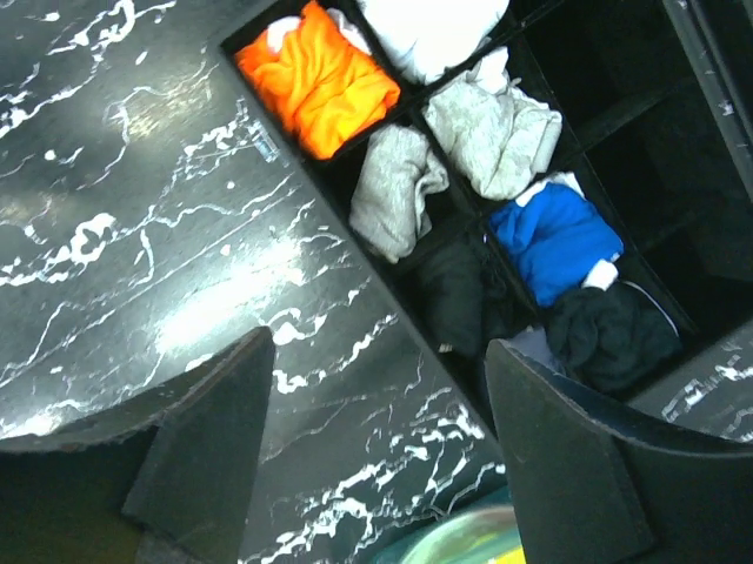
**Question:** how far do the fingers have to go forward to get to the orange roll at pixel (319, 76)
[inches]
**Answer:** 7.6 in.

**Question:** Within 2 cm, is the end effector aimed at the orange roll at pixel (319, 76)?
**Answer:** No.

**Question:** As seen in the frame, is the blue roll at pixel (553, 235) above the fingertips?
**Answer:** Yes.

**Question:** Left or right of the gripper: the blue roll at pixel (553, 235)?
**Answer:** Right.

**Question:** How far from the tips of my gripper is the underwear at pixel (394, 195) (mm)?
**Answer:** 178 mm.

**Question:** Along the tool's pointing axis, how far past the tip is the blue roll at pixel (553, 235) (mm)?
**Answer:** 149 mm.

